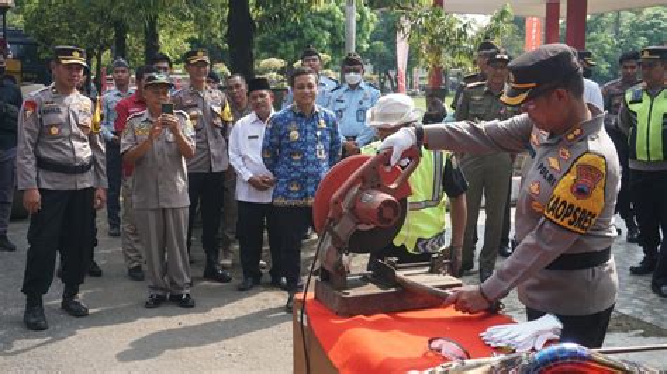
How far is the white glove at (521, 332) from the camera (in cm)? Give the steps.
Edge pixels: (484, 342), (562, 325)
Physical size ≈ 23.0 cm
Size in the image = √((562 − 484)² + (342 − 325)²) = 80 px
Focal length ≈ 750 px
Distance from the camera = focal length × physical size / size in the image = 750 × 23.0 / 80 = 215.6 cm
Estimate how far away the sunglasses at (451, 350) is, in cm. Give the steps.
Edge pixels: (430, 338), (467, 359)
Physical size ≈ 12.0 cm
Size in the image = √((467 − 430)² + (359 − 338)²) = 43 px
Distance from the camera = focal length × physical size / size in the image = 750 × 12.0 / 43 = 209.3 cm
